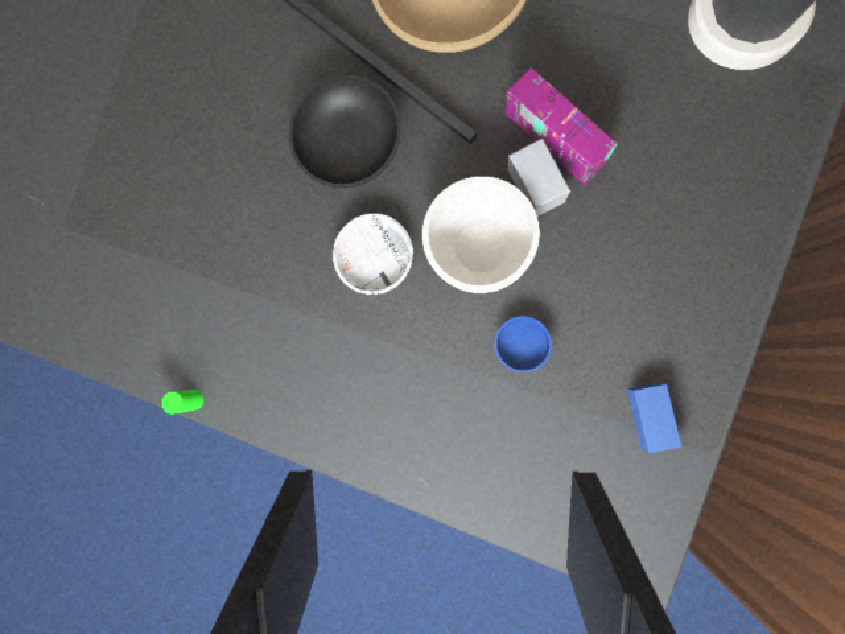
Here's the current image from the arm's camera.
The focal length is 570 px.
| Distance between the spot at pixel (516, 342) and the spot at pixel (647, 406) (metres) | 0.111 |
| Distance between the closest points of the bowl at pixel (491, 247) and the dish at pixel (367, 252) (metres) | 0.017 |
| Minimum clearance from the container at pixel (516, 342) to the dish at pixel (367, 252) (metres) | 0.088 |
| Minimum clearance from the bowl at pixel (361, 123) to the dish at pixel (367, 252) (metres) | 0.025 |
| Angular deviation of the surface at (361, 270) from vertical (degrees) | 90 |
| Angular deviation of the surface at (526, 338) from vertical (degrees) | 90 |
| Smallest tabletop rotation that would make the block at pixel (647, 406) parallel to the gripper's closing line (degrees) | 78 |
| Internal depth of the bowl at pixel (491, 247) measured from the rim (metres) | 0.047 |
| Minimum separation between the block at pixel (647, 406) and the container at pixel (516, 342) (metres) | 0.069 |
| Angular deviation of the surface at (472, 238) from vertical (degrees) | 90 |
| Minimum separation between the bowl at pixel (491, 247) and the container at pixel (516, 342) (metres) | 0.027 |
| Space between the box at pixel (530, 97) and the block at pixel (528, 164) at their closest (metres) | 0.006 |
